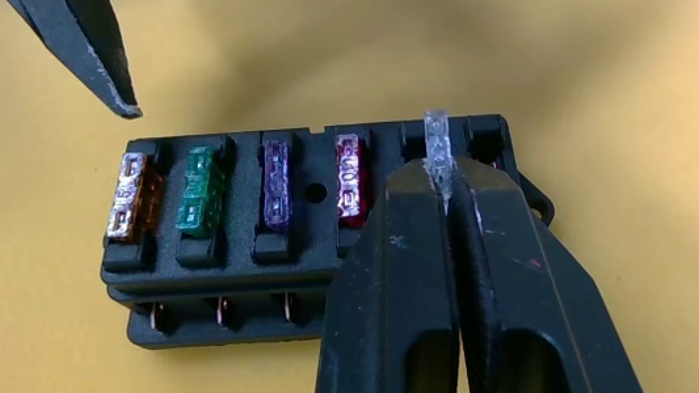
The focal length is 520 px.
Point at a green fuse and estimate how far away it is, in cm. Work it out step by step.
Location: (199, 210)
Opposite edges: (195, 237), (210, 147)
Span in pixels = √((210 − 195)² + (237 − 147)²) = 91 px
Actual span ≈ 2.1 cm
Distance from the camera = focal length × actual span ÷ span in pixels = 520 × 2.1 ÷ 91 = 12.0 cm
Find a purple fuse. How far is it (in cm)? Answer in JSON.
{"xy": [276, 164], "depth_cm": 11.7}
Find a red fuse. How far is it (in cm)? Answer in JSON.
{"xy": [354, 205], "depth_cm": 11.2}
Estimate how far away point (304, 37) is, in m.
0.171
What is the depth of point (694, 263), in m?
0.129
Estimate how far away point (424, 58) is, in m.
0.165
